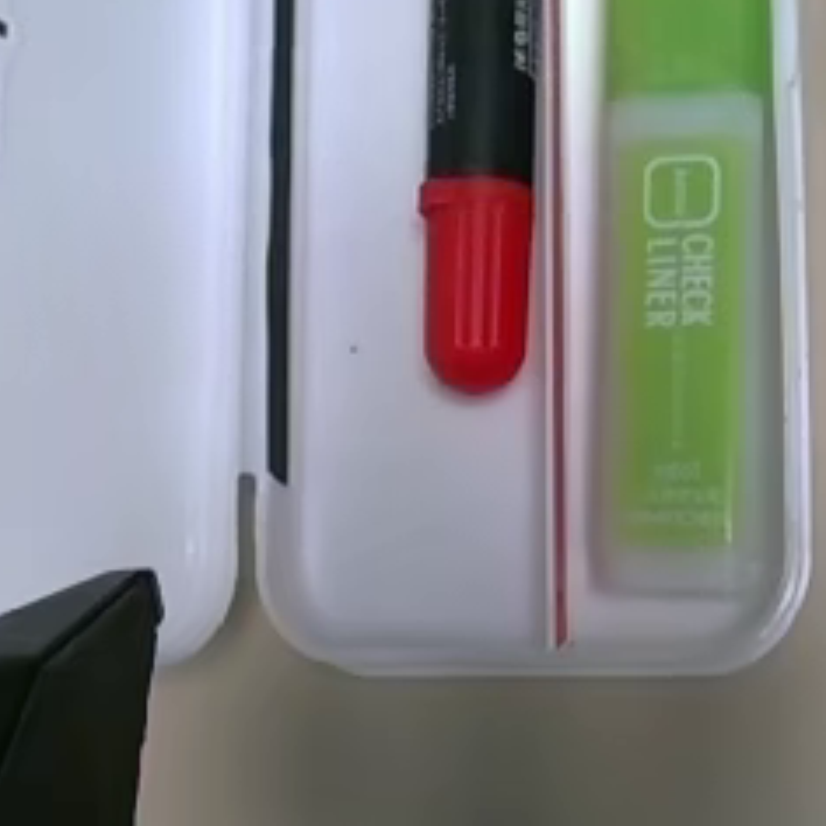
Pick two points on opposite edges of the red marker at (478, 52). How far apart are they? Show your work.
True span ≈ 1.8 cm
Edges: (430, 51), (538, 55)
Span in pixels = √((538 - 430)² + (55 - 51)²) = 108 px
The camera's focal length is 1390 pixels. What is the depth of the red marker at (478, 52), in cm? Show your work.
Depth = focal length · true span / span in pixels = 1390 · 1.8 / 108 = 23.2 cm
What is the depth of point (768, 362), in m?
0.217
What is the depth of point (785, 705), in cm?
21.2
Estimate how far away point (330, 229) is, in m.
0.236
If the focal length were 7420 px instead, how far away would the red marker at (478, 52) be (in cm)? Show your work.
Depth = focal length · true span / span in pixels = 7420 · 1.8 / 108 = 123.7 cm
